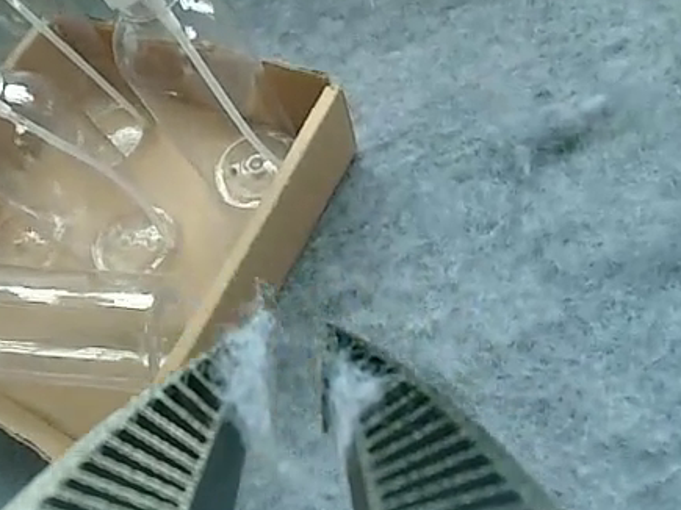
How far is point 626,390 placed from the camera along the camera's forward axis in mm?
222

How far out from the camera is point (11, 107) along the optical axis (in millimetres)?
201

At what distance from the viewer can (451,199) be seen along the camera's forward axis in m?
0.26

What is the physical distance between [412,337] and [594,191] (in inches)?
3.18

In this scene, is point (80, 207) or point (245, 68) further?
point (80, 207)

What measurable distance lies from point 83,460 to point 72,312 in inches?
7.68

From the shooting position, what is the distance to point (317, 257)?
26.3 centimetres

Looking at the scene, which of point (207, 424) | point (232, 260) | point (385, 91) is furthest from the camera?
point (385, 91)

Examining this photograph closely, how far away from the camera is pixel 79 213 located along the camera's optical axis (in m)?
0.29

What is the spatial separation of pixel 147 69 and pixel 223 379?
0.407 ft

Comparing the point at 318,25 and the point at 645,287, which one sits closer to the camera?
the point at 645,287

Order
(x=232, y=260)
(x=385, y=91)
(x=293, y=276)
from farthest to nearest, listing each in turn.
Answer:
(x=385, y=91), (x=293, y=276), (x=232, y=260)

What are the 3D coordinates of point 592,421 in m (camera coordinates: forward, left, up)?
(0.220, -0.075, -0.050)

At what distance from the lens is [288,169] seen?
23.2cm

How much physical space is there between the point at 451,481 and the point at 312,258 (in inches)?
6.90

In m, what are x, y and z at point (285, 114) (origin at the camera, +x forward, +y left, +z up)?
(0.271, 0.021, 0.054)

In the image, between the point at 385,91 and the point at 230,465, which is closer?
the point at 230,465

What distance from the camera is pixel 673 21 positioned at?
0.893 ft

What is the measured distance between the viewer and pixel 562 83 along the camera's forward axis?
27.1cm

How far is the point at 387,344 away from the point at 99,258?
0.12m

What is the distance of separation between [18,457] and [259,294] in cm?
11.0

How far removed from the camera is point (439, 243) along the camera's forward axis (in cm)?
25.5

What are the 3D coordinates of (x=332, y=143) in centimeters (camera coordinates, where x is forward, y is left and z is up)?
(25.3, 0.3, 4.0)
